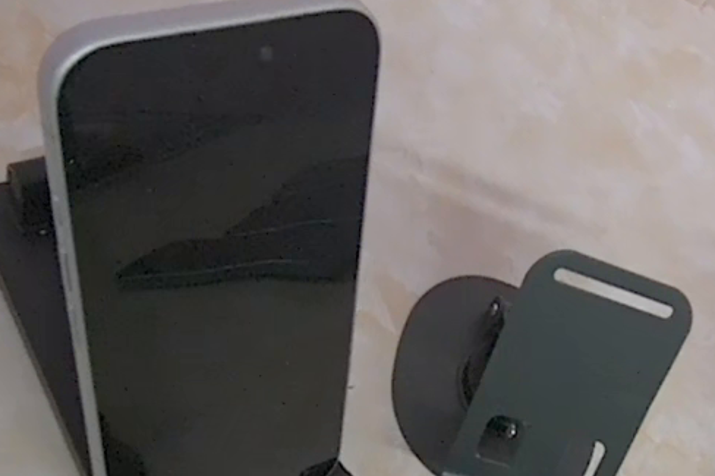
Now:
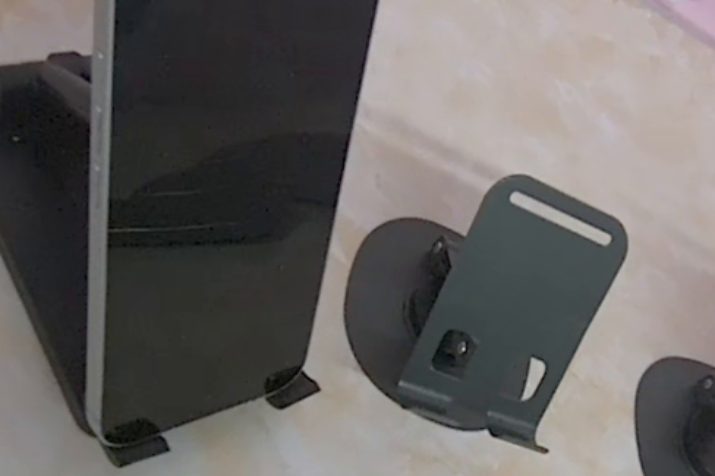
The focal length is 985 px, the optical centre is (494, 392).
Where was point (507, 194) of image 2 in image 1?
[552, 270]
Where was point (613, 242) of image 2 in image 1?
[675, 314]
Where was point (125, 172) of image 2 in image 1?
[101, 309]
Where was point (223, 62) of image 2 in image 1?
[199, 185]
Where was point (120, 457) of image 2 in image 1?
out of view
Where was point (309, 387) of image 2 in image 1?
out of view
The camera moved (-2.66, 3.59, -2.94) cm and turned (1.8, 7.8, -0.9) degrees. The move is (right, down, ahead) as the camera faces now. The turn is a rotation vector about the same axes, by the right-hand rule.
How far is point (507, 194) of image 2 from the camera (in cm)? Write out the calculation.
Same point in image 1: (552, 270)
Lens distortion: small, but non-square pixels can throw off triangulation
Estimated depth ~ 31.8 cm
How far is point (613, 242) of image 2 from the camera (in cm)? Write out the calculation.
Same point in image 1: (675, 314)
Lens distortion: small, but non-square pixels can throw off triangulation
Estimated depth ~ 33.8 cm
